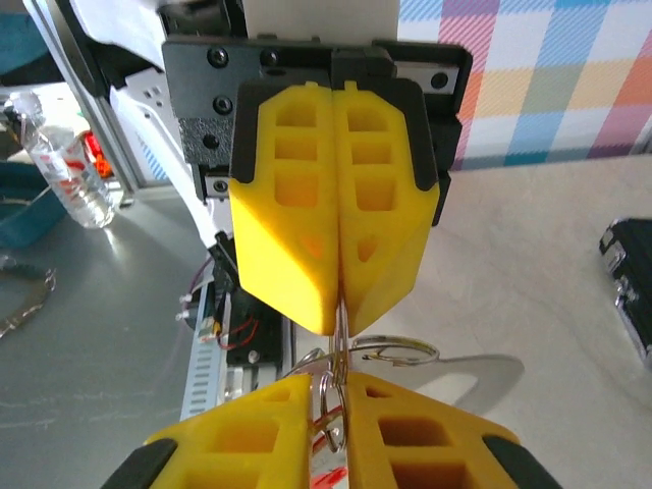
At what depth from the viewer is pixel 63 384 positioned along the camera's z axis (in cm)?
49.3

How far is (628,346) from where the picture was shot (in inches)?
19.16

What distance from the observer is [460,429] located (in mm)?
66

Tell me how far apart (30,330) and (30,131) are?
283 millimetres

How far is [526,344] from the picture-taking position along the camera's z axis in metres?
0.497

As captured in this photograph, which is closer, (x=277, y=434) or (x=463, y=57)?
(x=277, y=434)

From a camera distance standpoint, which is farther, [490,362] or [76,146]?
[76,146]

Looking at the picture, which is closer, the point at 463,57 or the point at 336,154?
the point at 336,154

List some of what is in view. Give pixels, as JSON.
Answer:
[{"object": "keys", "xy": [408, 344]}]

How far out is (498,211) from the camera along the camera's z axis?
0.668m

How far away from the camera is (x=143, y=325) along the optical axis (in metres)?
0.549

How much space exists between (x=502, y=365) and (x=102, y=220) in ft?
2.174

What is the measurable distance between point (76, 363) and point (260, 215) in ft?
1.788

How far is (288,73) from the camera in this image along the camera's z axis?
12.4 cm

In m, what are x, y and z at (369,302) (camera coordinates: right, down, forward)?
(0.010, 0.012, 0.084)

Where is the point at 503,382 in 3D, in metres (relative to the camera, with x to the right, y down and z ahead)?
(0.213, 0.160, 0.465)

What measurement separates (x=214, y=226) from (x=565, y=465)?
0.440 meters

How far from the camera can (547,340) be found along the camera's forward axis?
49.8 cm
